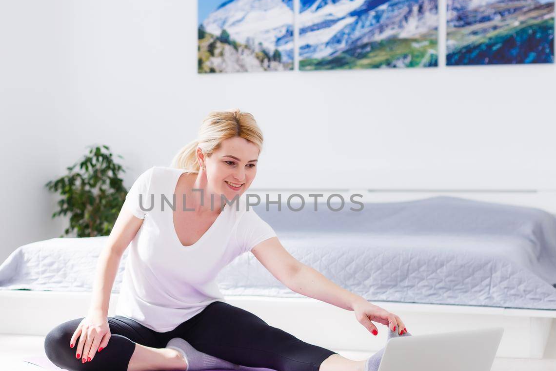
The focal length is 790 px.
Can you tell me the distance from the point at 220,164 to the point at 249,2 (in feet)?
9.77

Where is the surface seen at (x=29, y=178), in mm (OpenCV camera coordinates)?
(-1532, -44, 4829)

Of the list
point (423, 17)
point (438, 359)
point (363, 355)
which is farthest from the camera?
point (423, 17)

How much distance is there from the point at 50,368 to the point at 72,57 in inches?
128

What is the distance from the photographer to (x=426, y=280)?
107 inches

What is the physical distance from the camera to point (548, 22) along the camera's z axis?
14.5 ft

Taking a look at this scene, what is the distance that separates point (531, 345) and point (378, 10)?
2583 millimetres

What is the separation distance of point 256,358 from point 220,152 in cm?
58

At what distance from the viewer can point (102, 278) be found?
81.3 inches

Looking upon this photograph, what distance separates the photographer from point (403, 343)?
1.57 meters

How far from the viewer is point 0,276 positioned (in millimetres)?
3014

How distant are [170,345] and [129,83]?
10.2 feet

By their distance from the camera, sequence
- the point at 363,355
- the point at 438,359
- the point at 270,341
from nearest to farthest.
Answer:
the point at 438,359
the point at 270,341
the point at 363,355

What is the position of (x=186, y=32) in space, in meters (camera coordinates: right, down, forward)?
(-0.58, -0.96, 4.99)

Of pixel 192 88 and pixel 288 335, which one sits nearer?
pixel 288 335

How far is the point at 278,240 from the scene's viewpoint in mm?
2202

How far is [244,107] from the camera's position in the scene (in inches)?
192

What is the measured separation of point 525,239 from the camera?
11.3 feet

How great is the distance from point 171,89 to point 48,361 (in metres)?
2.83

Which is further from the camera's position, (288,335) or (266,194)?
(266,194)

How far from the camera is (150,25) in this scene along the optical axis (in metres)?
5.06

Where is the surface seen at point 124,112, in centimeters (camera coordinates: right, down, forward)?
(-99, -48, 509)
